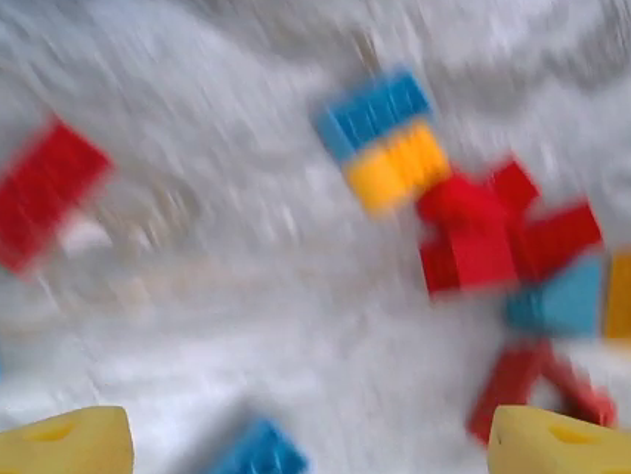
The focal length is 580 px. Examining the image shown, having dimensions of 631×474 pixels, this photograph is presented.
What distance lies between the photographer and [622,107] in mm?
439

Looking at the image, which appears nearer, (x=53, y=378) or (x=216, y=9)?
(x=53, y=378)

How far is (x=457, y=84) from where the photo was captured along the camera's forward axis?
37.8 cm

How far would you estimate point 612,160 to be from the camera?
0.422 m

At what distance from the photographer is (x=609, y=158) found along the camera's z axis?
1.383 feet

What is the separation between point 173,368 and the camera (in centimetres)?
27.3

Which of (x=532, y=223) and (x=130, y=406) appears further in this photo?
(x=532, y=223)

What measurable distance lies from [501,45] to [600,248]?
0.156m

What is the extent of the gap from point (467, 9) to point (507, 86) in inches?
2.36

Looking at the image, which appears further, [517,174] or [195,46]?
[517,174]

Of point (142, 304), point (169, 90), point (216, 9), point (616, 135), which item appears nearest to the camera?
point (142, 304)

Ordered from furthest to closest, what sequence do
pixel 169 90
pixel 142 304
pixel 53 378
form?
pixel 169 90, pixel 142 304, pixel 53 378

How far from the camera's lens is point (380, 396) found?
31.1 centimetres

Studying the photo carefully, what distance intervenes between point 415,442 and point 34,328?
0.657ft

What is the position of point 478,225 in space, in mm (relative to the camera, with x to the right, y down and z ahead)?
(91, -7, 326)

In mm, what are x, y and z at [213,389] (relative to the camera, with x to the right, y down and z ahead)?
(-49, 73, 278)

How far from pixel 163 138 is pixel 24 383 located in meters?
0.132

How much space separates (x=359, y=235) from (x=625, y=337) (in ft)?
0.614

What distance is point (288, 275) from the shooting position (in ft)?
1.000

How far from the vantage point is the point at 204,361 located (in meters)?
0.279

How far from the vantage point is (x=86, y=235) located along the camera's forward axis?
10.58 inches

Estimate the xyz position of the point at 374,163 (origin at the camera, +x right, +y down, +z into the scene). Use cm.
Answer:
(3.2, -4.1, 31.9)

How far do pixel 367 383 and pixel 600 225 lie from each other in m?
0.211
